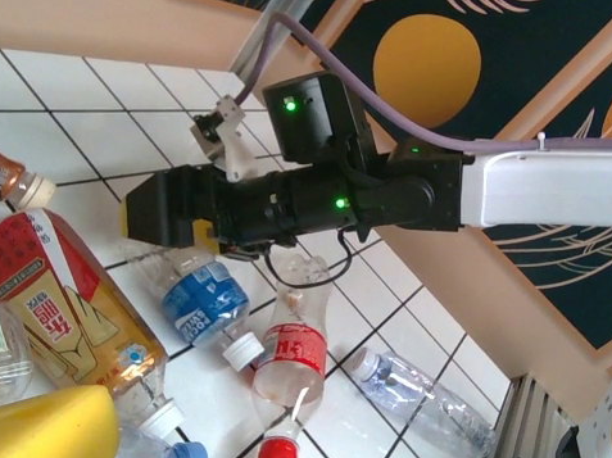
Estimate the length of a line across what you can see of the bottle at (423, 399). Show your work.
Actual span ~ 4.9 cm
Opposite edges: (408, 421), (434, 383)
Apparent span = sqrt((434 - 408)**2 + (421 - 383)**2) = 46 px
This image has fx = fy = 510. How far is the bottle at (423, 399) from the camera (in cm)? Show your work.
Depth = focal length * actual span / apparent span = 510 * 4.9 / 46 = 54.3 cm
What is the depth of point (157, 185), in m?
0.395
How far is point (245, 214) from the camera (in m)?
0.416
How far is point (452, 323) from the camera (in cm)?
78.8
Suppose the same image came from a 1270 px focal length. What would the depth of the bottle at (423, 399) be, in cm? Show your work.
Depth = focal length * actual span / apparent span = 1270 * 4.9 / 46 = 135.3 cm
